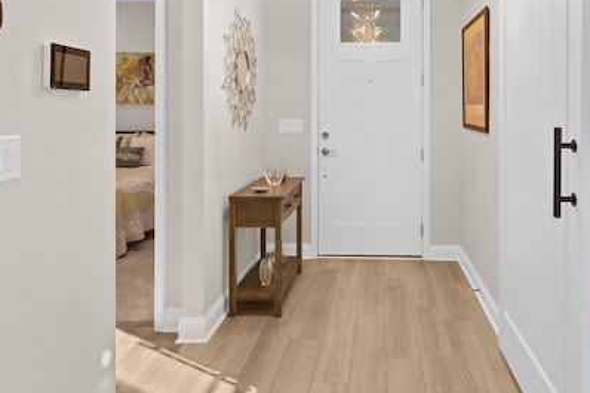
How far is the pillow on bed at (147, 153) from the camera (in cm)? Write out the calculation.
Endpoints: (144, 132), (144, 165)
Physical span ≈ 38.7 cm
Span in pixels = 165 - 132 = 33 px
Focal length ≈ 510 px
Depth = focal length · physical span / span in pixels = 510 · 38.7 / 33 = 598.1 cm
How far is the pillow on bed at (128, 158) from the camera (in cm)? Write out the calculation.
Endpoints: (115, 156), (142, 156)
Physical span ≈ 29.9 cm
Span in pixels = 142 - 115 = 27 px
Depth = focal length · physical span / span in pixels = 510 · 29.9 / 27 = 564.8 cm
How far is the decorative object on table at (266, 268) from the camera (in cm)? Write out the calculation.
Endpoints: (267, 254), (265, 287)
Physical span ≈ 21.5 cm
Span in pixels = √((267 - 265)² + (287 - 254)²) = 33 px
Depth = focal length · physical span / span in pixels = 510 · 21.5 / 33 = 332.3 cm
